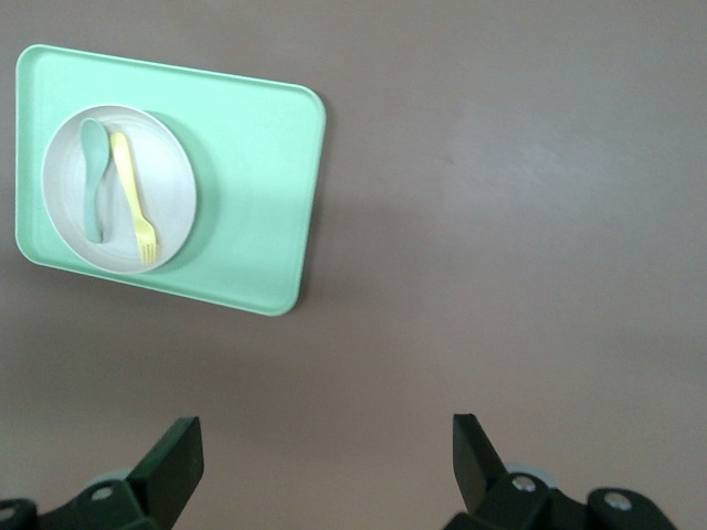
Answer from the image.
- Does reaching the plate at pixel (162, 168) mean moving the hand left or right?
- I'm going with left.
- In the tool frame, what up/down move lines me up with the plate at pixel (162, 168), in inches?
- Go 5.4 inches up.
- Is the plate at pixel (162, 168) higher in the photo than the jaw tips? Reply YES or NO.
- YES.
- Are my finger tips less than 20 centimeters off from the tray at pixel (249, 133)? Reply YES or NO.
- NO
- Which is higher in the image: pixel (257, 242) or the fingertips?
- Pixel (257, 242) is higher in the image.
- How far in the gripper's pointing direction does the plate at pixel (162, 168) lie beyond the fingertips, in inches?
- That'd be 14.3 inches.
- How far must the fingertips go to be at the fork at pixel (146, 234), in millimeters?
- It measures 442 millimeters.
